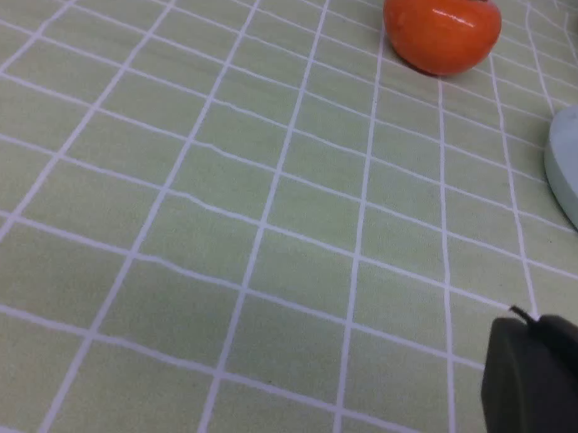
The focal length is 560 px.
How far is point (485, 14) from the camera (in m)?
0.378
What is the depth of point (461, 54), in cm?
38.3
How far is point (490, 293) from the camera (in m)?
0.280
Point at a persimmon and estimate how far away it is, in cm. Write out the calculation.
Location: (439, 27)
Opposite edges: (385, 29), (501, 29)
Span in pixels = 501 - 385 = 116 px
Real span ≈ 7.8 cm
Depth = focal length * real span / span in pixels = 560 * 7.8 / 116 = 37.7 cm
